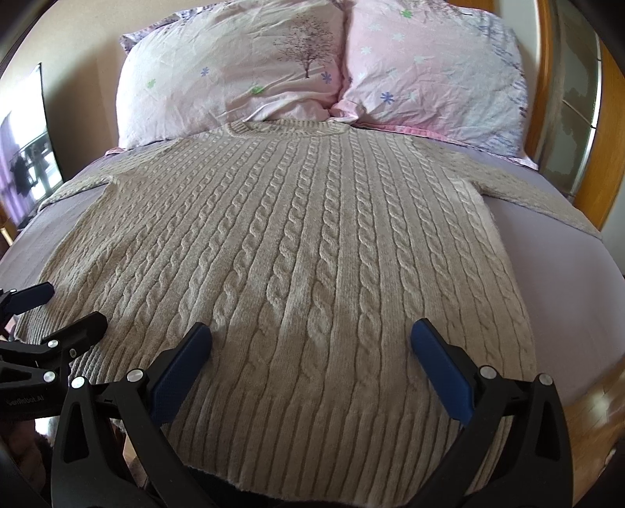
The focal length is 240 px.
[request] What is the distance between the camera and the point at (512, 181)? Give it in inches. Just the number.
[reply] 11.3
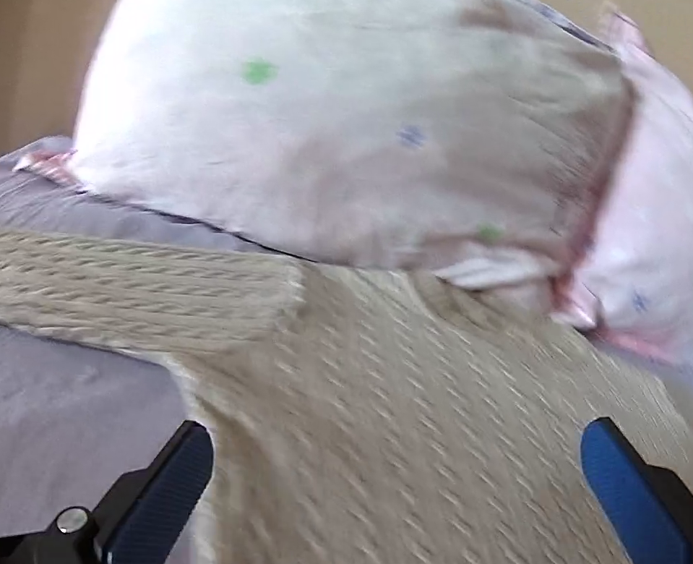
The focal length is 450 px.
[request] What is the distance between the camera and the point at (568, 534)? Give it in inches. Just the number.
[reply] 8.1
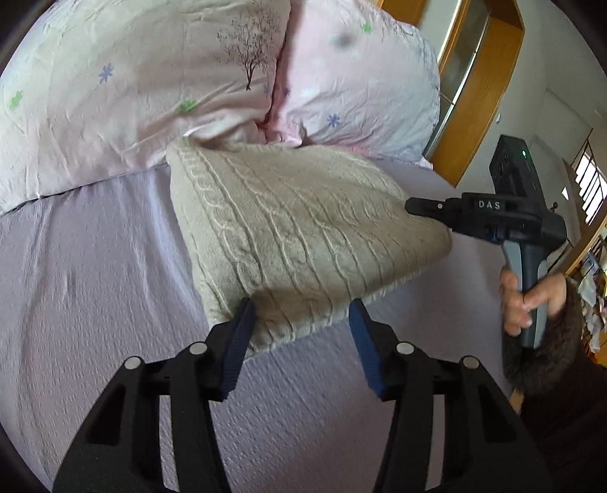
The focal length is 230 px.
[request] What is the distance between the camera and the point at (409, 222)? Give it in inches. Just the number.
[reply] 7.6
